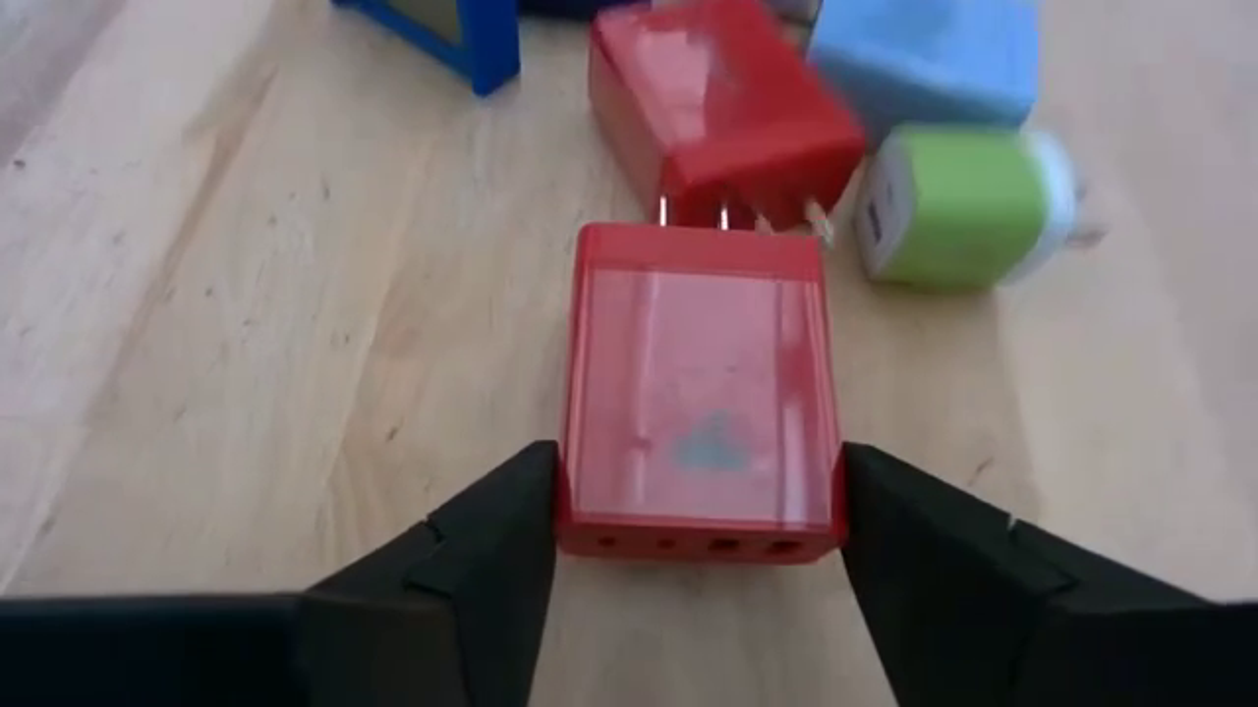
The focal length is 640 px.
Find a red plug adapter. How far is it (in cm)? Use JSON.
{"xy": [700, 478], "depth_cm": 9.1}
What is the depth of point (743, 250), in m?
0.107
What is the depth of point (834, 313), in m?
0.147
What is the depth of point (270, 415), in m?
0.124
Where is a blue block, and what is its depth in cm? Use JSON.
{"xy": [928, 59], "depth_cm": 15.0}
